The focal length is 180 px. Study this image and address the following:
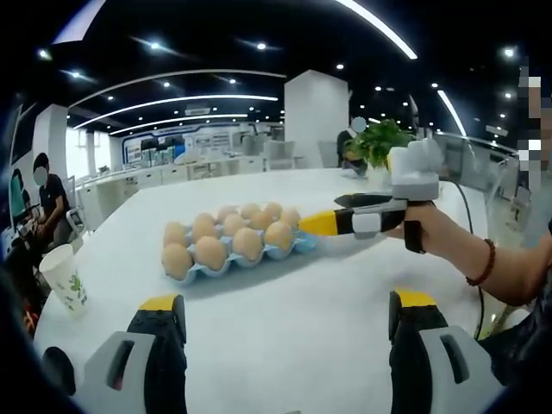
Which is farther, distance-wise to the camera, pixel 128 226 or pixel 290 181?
pixel 290 181

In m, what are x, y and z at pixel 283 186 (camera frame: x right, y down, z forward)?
(-0.001, -0.097, 0.754)

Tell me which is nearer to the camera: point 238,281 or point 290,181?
point 238,281

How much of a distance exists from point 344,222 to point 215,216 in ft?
1.08

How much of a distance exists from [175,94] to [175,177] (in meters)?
3.34

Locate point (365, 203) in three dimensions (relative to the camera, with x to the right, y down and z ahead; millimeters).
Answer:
(112, -10, 234)

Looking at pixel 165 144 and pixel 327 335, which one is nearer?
pixel 327 335

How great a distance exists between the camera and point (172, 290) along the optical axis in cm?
19.1

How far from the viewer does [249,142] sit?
329.7cm

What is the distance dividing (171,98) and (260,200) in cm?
527.6

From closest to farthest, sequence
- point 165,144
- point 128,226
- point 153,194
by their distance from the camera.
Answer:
point 128,226, point 153,194, point 165,144

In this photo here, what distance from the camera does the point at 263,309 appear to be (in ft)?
0.58

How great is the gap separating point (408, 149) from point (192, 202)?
0.60m

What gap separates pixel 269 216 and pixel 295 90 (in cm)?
405.6

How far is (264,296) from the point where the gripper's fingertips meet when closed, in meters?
0.09

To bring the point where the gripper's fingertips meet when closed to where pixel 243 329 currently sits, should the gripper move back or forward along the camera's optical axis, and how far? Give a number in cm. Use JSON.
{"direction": "forward", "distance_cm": 2.6}

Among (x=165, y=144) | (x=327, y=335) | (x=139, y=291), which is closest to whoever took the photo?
(x=327, y=335)

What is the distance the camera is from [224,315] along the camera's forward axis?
0.545ft

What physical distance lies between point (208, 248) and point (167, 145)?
5.84m

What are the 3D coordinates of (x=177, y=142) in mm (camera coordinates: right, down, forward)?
(-3222, -2043, 4610)

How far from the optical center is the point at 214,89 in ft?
13.00

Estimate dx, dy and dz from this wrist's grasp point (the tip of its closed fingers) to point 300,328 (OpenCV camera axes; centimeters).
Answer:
(1.9, 6.6, 2.9)

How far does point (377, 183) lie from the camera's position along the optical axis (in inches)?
33.79

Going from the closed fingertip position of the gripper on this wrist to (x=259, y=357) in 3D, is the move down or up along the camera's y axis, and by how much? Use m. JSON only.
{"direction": "down", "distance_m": 0.078}

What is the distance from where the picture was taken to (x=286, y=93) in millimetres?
3688

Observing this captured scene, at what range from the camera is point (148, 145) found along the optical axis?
4.20 metres

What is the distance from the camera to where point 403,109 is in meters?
4.19
